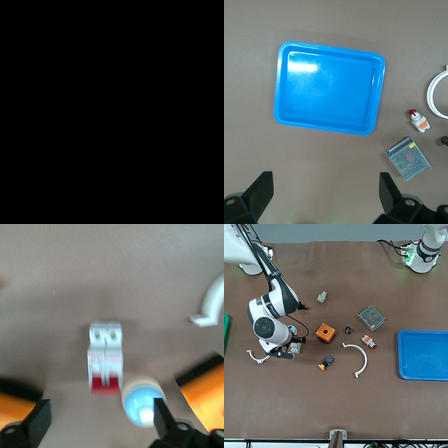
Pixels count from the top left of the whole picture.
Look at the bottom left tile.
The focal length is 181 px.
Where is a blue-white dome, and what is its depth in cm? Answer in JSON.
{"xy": [143, 401], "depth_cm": 23.8}
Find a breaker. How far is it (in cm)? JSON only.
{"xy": [105, 362], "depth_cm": 19.1}
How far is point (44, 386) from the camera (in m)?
0.275
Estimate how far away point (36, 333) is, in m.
0.246
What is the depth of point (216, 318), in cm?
24.0
